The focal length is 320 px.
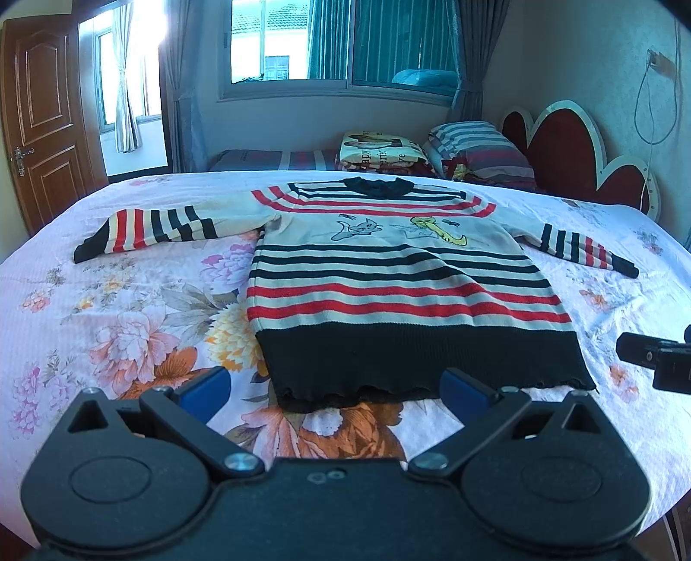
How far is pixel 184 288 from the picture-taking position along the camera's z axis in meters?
0.382

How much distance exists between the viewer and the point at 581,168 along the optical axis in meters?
1.242

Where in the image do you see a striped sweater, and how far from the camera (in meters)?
(389, 276), 0.423 meters

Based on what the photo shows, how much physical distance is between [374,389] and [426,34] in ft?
8.450

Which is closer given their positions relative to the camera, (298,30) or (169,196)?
(169,196)

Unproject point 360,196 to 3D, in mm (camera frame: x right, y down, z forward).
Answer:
(48, -200, 641)

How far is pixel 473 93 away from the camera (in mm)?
1769

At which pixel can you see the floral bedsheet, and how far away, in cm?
[130,311], 33.6 cm

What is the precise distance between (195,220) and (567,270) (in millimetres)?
663

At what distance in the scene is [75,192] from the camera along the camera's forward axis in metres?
1.663

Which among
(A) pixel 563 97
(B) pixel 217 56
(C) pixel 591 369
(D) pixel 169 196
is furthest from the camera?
(B) pixel 217 56

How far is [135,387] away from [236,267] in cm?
21.9

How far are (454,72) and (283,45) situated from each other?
51.02 inches

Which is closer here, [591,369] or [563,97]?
[591,369]

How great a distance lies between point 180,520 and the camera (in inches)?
1.63

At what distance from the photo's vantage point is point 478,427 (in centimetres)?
7.4

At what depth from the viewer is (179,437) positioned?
6.9cm

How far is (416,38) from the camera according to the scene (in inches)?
69.64

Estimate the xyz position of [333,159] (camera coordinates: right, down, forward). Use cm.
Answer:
(-2.4, -79.1, 177.9)
